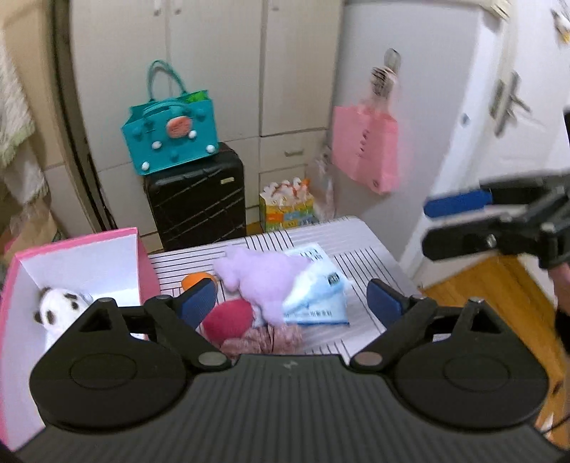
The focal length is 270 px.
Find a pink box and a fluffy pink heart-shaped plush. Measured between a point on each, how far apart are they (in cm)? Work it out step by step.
Pink box: at (109, 264), depth ≈ 29.1 cm
Fluffy pink heart-shaped plush: at (264, 277), depth ≈ 30.4 cm
Gap across the image ≈ 20.7 cm
Depth gap = 30.4 - 29.1 = 1.3 cm
Straight-line distance = sqrt(gap across the image^2 + depth gap^2) = sqrt(20.7^2 + 1.3^2) = 20.7 cm
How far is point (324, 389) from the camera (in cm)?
5.0
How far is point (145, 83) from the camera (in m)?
0.757
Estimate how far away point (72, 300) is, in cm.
23.6
